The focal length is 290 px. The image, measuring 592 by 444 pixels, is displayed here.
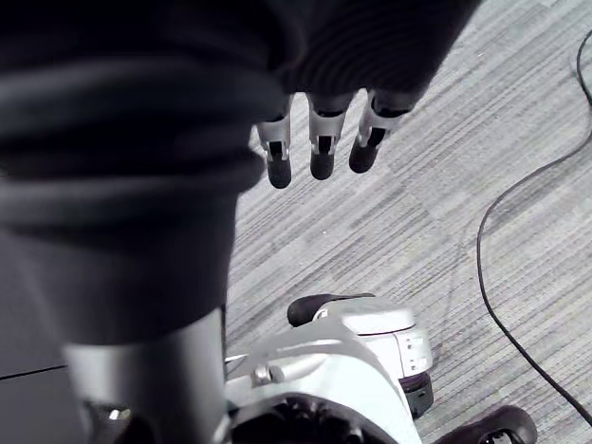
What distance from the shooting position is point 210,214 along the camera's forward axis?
6.1cm

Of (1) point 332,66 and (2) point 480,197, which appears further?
(2) point 480,197

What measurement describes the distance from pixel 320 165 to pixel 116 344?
0.157 meters

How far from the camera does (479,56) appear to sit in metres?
0.619

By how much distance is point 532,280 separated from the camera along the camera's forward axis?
0.502 m

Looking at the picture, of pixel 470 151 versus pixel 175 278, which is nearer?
pixel 175 278

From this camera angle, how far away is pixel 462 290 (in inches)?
20.78

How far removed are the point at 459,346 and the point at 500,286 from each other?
0.420 feet

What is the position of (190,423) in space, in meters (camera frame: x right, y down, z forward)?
(-0.032, 0.061, 0.084)

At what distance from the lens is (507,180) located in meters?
0.547

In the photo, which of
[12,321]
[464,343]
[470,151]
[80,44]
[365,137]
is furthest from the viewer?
[470,151]

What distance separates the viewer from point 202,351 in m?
0.069

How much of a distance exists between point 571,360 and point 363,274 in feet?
1.153

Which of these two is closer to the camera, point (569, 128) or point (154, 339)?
point (154, 339)

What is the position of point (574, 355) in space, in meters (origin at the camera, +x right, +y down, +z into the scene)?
(0.449, 0.215, 0.460)

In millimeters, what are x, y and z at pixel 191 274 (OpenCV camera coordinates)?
(-23, 11, 61)

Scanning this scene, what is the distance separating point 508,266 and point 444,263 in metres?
0.103

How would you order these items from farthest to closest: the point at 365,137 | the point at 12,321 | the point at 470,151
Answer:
the point at 470,151, the point at 12,321, the point at 365,137

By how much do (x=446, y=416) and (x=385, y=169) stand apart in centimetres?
47.5

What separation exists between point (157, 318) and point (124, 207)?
0.088ft

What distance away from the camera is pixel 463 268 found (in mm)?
535

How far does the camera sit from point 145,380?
2.66 inches

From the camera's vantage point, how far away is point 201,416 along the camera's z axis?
0.282ft
